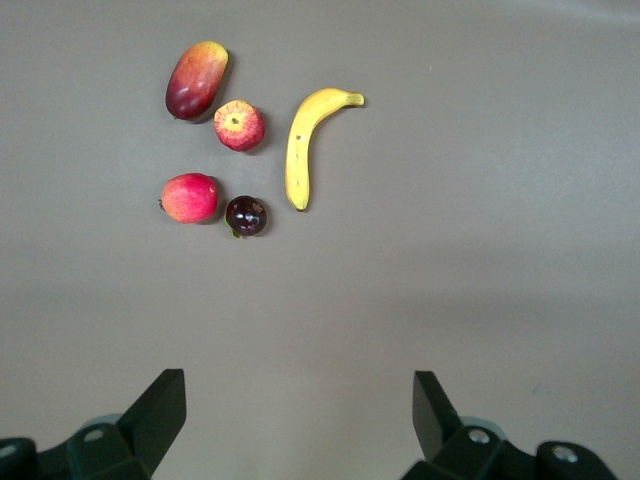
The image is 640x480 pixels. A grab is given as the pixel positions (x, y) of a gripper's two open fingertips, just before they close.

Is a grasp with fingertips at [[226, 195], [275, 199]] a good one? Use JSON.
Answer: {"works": false, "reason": "slips"}

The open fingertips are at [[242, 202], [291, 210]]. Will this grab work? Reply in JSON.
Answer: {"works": false, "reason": "finger_hits_object"}

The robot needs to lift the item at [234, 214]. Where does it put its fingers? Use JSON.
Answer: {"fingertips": [[245, 189], [253, 241]]}

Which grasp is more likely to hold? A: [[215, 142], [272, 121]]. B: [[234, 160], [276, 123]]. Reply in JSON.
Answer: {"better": "A", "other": "slips"}

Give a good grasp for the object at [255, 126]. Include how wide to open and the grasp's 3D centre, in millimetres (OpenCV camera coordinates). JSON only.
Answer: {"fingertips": [[225, 153], [259, 103]], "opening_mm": 88, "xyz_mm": [-118, -169, 564]}

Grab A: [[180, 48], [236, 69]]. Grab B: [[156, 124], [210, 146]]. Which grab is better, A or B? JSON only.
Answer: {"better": "A", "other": "misses"}

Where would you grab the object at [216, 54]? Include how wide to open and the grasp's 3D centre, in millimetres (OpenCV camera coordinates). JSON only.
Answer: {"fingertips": [[176, 56], [234, 69]], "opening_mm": 89, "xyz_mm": [-174, -267, 567]}

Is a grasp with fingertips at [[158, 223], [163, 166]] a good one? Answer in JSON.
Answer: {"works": false, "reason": "slips"}

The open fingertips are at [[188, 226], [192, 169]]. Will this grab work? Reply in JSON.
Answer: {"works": true}

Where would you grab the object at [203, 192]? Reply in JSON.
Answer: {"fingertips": [[191, 167], [192, 228]]}

